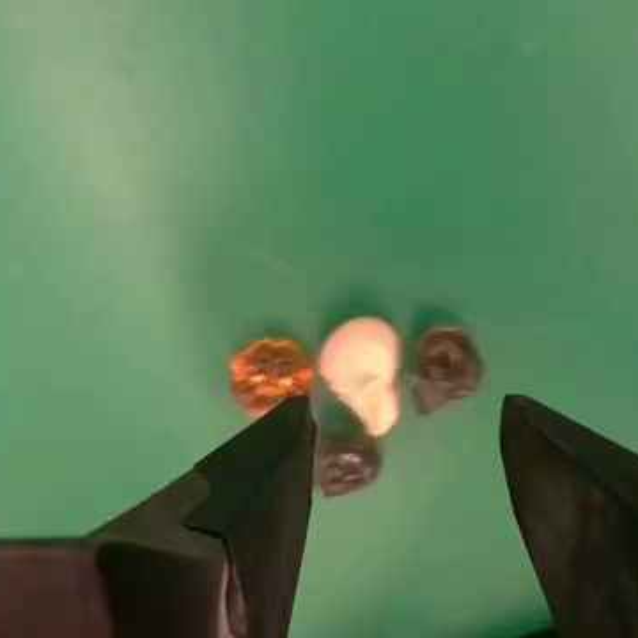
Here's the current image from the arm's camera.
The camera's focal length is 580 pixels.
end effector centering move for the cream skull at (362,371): left by 0.3 inches, up by 0.1 inches
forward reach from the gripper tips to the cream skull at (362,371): 0.6 inches
